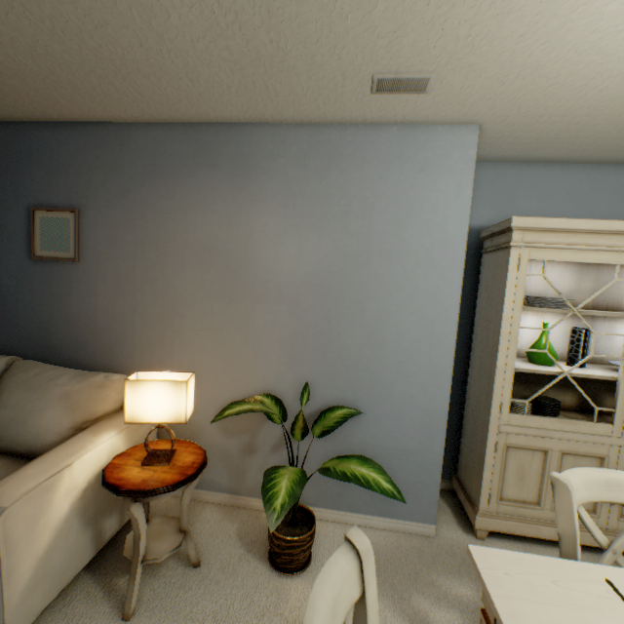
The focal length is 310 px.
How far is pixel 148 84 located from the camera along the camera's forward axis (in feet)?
5.21

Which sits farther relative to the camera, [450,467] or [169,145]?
[450,467]

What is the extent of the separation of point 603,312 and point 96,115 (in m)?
3.28

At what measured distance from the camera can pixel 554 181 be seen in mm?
2201

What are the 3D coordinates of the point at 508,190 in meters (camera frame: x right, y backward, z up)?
(1.41, -2.24, 0.87)

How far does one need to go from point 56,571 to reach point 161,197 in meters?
2.00

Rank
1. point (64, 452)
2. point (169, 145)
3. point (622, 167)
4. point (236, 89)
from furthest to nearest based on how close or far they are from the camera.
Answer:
point (622, 167), point (169, 145), point (236, 89), point (64, 452)

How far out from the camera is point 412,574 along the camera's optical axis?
1.71 m

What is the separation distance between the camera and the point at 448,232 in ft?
5.99

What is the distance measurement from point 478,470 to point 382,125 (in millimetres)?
2215

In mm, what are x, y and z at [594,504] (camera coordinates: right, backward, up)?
(1705, -1885, -1163)

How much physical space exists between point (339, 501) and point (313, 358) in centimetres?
97

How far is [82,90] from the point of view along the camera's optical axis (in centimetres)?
168

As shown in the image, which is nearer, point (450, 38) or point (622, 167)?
point (450, 38)

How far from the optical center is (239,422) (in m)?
2.09

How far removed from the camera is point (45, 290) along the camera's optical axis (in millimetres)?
2182

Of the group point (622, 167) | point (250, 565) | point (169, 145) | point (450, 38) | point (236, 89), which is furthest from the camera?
point (622, 167)

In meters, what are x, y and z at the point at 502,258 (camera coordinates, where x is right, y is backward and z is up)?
(1.16, -1.90, 0.32)

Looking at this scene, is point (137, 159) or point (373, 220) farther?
point (137, 159)

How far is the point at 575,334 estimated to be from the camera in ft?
6.61

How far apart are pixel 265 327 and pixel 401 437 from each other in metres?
1.10

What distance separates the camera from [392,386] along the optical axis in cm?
194

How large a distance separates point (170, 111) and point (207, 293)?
1.09 meters
